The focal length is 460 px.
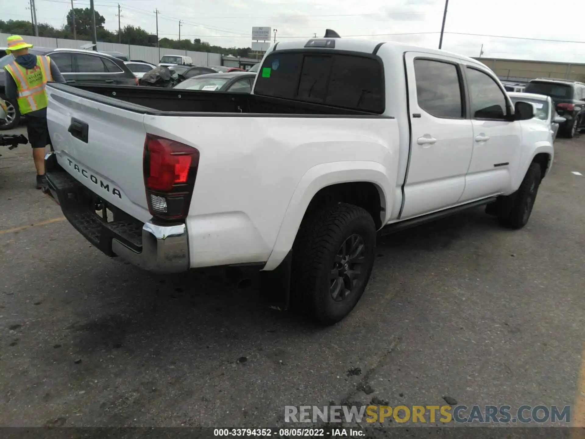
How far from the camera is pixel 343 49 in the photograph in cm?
369

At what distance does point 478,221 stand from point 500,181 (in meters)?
1.30

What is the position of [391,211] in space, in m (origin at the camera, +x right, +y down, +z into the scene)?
(0.75, -0.06, 3.51)

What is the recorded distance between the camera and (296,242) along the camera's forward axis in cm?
296

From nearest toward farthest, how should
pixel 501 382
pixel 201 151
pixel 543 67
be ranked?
pixel 201 151
pixel 501 382
pixel 543 67

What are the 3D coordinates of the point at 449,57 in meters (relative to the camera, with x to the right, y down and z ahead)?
(1.35, -1.39, 3.96)

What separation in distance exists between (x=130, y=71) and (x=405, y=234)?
9075 mm

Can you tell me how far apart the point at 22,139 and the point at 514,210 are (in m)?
6.27

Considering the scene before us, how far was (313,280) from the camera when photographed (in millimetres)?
2904

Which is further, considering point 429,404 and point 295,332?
point 295,332

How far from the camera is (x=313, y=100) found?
3.96 metres

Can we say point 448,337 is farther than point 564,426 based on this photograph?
Yes

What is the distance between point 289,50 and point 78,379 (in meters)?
3.15

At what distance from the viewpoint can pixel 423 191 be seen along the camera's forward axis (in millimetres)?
3762

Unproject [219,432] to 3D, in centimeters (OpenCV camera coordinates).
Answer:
(-36, 106, 230)

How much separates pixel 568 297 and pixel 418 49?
2.47 metres

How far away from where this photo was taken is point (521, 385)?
2781mm

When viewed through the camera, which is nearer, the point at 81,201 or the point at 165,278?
the point at 81,201

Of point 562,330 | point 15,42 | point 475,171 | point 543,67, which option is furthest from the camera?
point 543,67

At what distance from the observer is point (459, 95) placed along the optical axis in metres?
4.04

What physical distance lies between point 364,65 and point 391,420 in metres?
2.50

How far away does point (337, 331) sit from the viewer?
323 cm

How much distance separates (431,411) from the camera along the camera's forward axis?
99.7 inches
